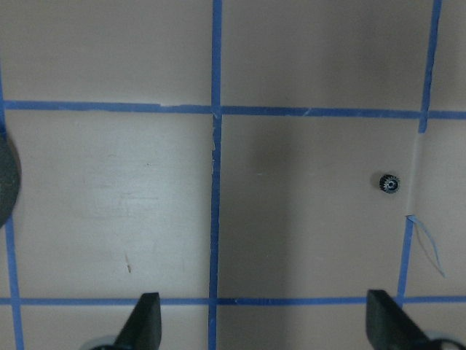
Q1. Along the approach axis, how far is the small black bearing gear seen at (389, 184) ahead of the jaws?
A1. Estimated 9.8in.

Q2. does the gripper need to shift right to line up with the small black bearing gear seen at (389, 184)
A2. Yes.

